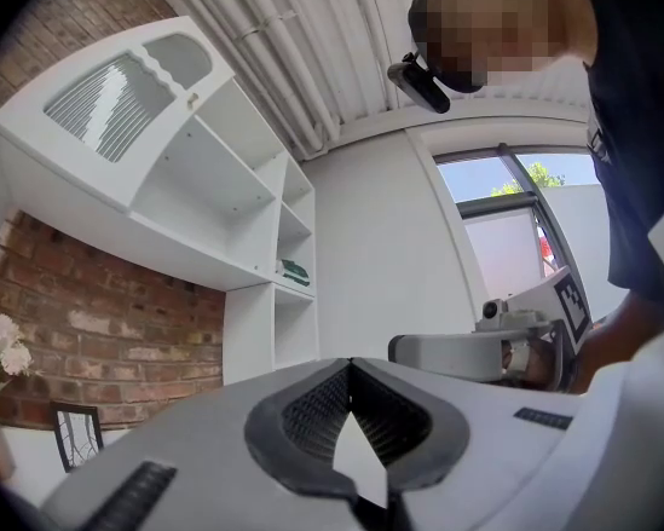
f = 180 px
Between pixel <237, 388> and pixel <417, 114>, the greater distance from the camera belongs to pixel <417, 114>.
Between pixel <211, 319> and pixel <432, 265>, the one more in the foreground is pixel <211, 319>.
For pixel <292, 148> versus pixel <386, 273>, closer to the camera is pixel <386, 273>.
The photo places pixel <339, 316> at a depth of 111.4 cm.
